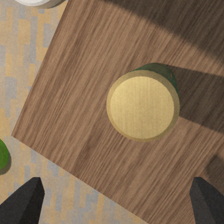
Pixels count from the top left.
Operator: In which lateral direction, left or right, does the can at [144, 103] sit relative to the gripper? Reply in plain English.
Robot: The lateral correction needed for the can at [144, 103] is to the right.
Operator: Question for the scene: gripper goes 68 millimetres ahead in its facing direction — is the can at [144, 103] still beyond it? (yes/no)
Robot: No.
